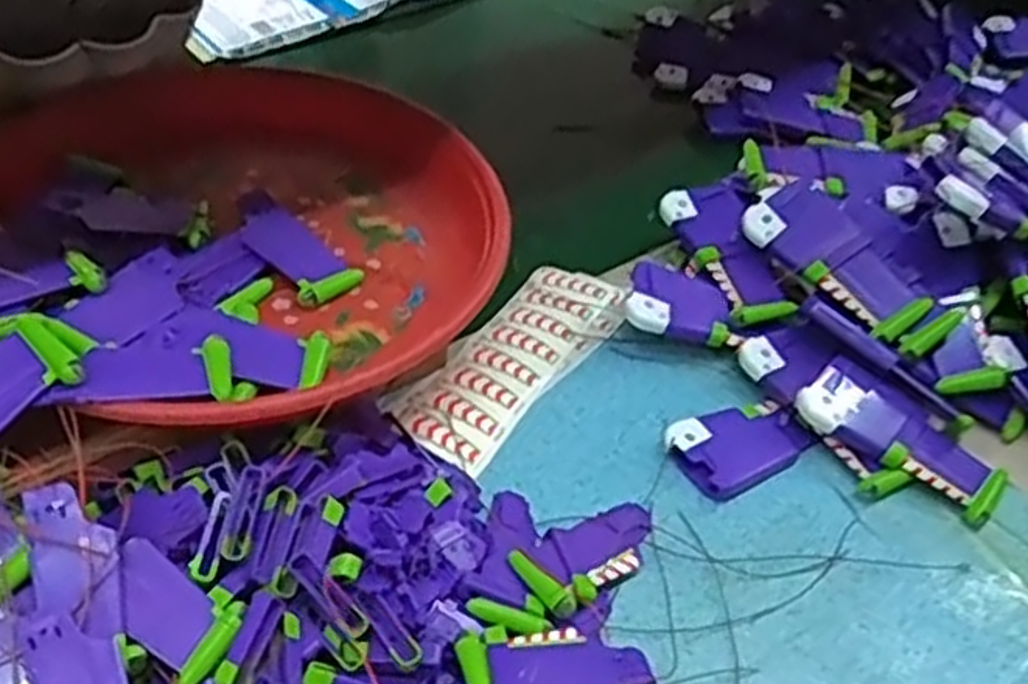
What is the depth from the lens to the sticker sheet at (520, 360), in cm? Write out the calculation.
Edges: (610, 276), (439, 459)
Real span parallel to the image plane: about 15.6 cm
Span in the image = sqrt((610 - 439)^2 + (459 - 276)^2) = 250 px
Focal length: about 1010 px
Distance = focal length * real span / span in the image = 1010 * 15.6 / 250 = 63.0 cm
